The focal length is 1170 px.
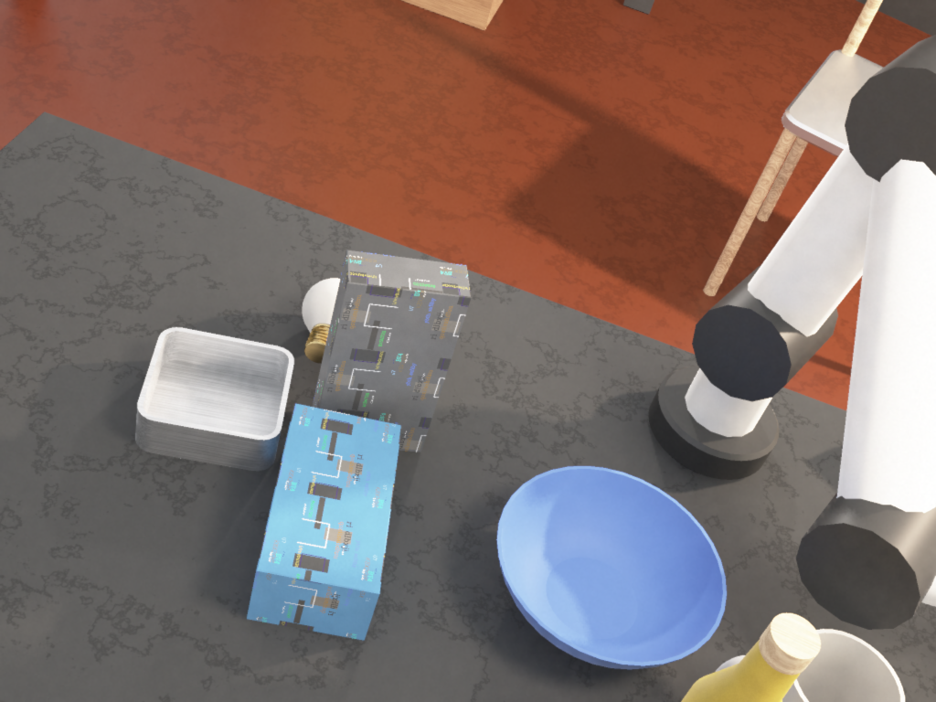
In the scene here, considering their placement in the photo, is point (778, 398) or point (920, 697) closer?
point (920, 697)

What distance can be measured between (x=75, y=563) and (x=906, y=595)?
59.3 cm

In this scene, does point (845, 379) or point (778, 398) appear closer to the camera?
point (778, 398)

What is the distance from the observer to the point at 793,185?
9.877 feet

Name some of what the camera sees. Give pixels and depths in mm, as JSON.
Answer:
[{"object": "tray", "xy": [214, 399], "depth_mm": 993}]

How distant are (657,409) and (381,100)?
190.5cm

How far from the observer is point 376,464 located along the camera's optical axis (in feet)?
2.974

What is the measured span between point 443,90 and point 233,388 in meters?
2.043

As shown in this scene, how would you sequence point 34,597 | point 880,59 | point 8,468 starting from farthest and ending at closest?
point 880,59 → point 8,468 → point 34,597

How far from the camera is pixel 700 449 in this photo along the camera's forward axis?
105.1cm

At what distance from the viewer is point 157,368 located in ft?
3.211

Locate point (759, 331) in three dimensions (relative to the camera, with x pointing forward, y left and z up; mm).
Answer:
(968, -240, 16)

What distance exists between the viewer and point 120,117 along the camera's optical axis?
8.305ft

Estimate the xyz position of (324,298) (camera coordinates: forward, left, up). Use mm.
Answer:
(1042, 127, 47)

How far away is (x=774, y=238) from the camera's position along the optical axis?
9.224 ft

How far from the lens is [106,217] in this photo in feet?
3.706

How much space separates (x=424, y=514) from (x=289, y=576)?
0.174 meters

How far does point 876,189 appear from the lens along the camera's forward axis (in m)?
0.854
